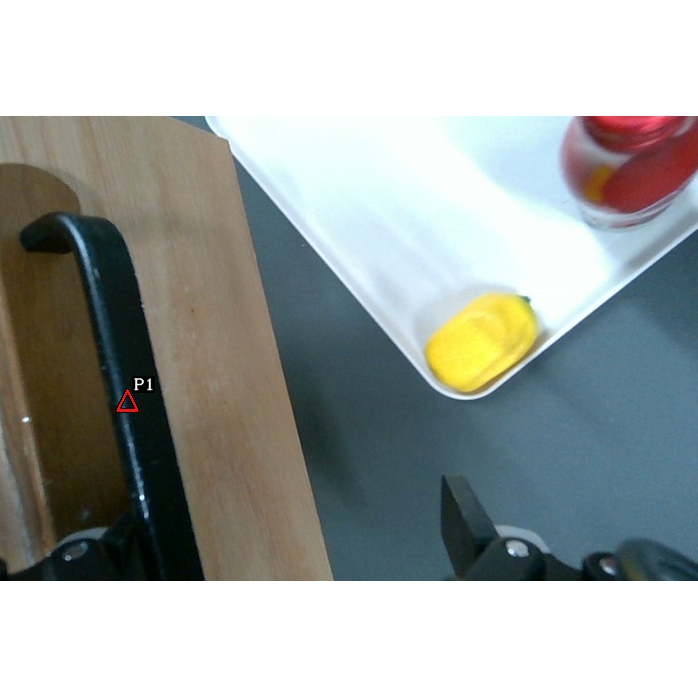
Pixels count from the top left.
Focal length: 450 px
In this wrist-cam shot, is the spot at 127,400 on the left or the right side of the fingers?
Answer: Left.
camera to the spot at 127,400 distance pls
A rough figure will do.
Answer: Around 11 cm.
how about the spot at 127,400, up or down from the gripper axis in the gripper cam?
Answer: Up.
